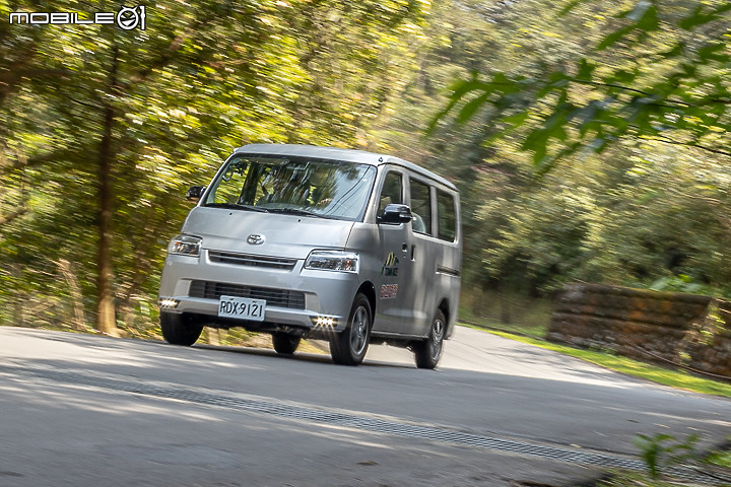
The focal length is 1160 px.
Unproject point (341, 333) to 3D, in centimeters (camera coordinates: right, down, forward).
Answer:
(-23, 85, 1099)

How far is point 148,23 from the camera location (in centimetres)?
1430

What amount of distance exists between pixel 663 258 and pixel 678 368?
4.16 m

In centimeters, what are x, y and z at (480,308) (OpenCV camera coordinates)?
(329, 187, 3312)

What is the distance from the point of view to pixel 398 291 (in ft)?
40.1

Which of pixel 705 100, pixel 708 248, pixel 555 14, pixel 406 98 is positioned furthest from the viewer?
pixel 406 98

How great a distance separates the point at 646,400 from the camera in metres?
11.5

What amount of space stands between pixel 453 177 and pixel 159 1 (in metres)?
18.9

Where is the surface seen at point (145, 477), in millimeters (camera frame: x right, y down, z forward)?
(-825, 878, 4359)

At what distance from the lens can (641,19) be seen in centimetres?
427

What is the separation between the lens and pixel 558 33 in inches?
1107

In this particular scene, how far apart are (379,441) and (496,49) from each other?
2778cm

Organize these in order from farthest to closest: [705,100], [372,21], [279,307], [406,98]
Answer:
[406,98] > [372,21] > [279,307] > [705,100]

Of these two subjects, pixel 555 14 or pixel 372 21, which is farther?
pixel 372 21

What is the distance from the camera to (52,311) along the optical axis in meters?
19.6

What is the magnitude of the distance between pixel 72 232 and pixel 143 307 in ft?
6.77

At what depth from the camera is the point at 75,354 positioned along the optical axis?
8758 millimetres

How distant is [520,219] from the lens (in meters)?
29.5

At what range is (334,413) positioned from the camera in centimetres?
700

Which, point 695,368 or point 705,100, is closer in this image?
point 705,100

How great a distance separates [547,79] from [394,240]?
23.8 ft

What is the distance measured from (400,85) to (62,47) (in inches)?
323

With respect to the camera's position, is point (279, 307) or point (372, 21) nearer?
point (279, 307)
